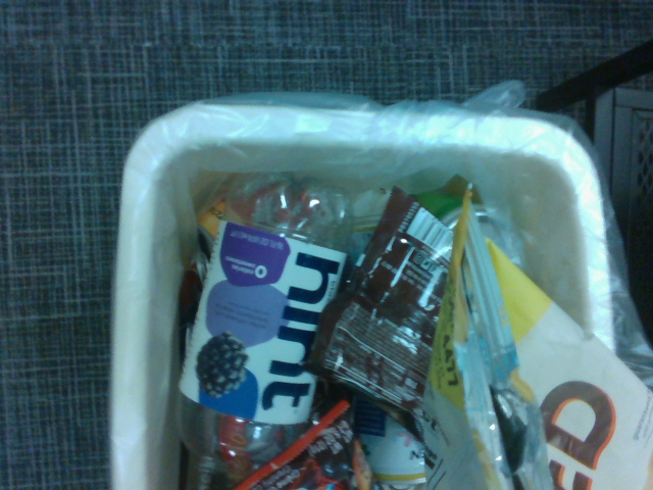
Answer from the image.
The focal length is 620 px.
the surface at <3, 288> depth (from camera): 114.6 centimetres
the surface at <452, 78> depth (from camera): 125.8 centimetres
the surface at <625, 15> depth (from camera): 132.4 centimetres
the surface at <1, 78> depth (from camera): 114.4 centimetres
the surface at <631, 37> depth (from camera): 132.4 centimetres
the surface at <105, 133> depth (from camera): 116.6 centimetres
